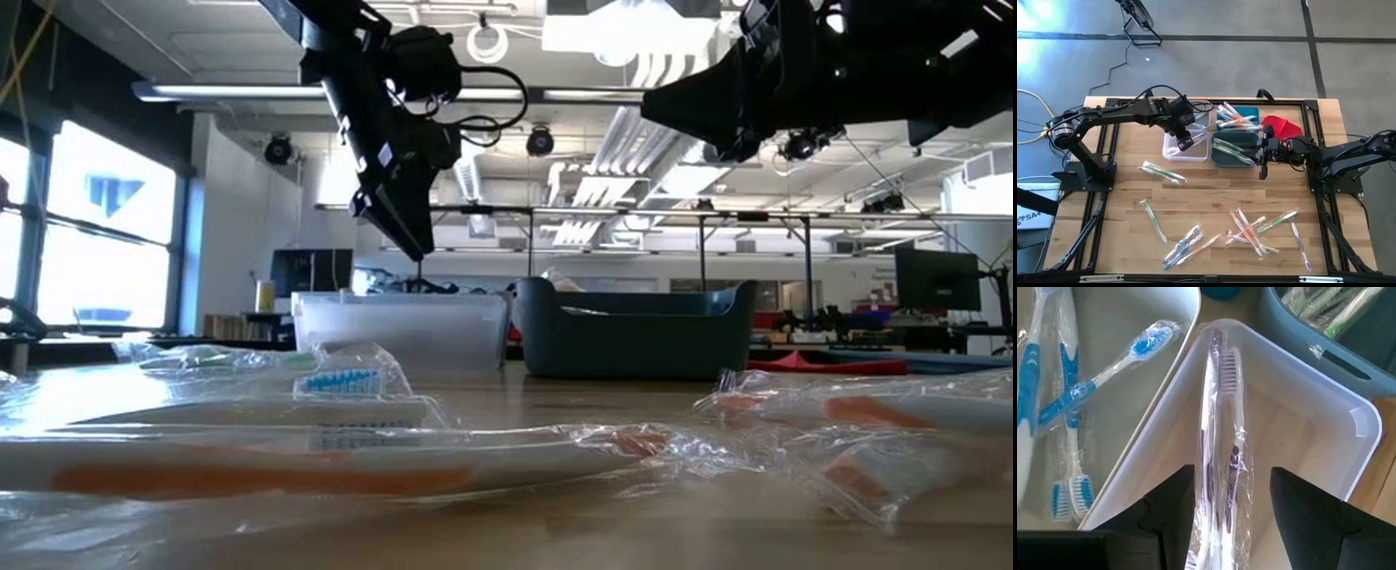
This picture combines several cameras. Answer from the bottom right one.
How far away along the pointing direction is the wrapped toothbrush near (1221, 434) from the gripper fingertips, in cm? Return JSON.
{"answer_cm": 7.0}

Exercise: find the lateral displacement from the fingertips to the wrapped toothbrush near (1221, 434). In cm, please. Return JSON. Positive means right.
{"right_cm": -0.3}

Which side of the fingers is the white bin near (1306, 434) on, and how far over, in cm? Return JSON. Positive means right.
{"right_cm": 7.0}

